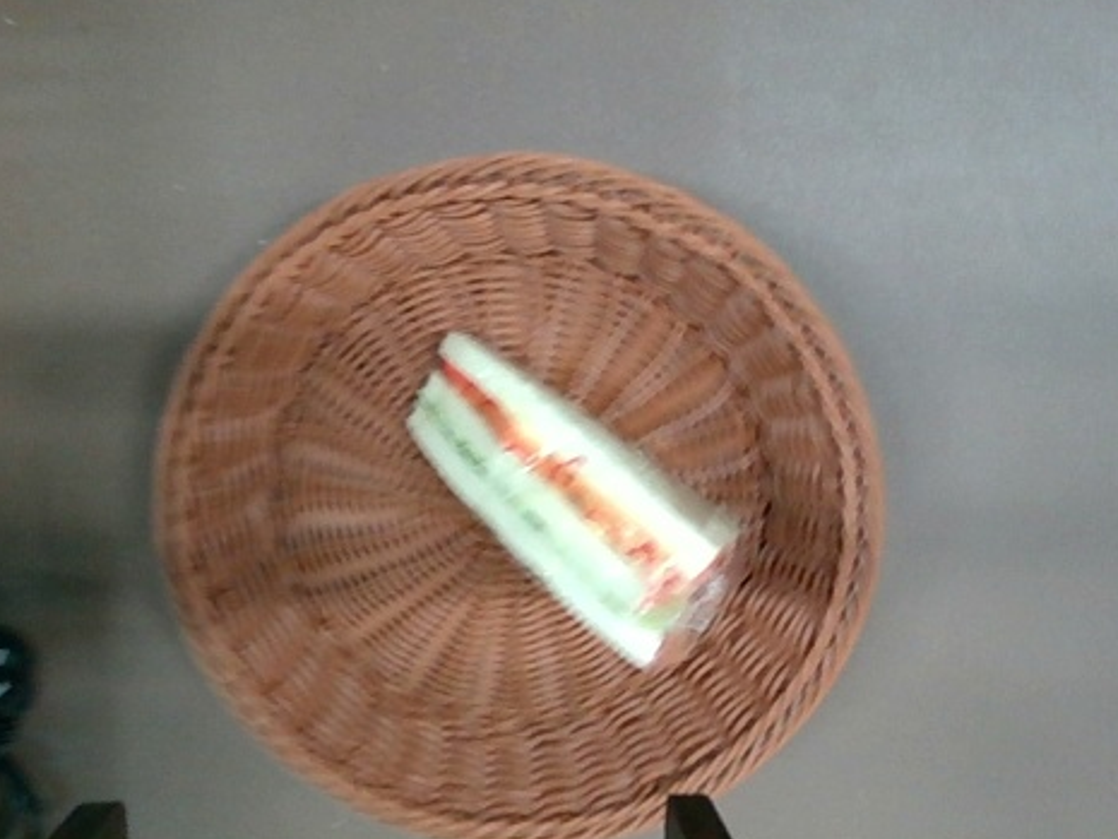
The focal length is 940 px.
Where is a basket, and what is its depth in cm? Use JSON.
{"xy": [272, 573], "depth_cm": 41.8}
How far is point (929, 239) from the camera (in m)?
0.399
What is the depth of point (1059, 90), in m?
0.383
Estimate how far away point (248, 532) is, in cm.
40.7
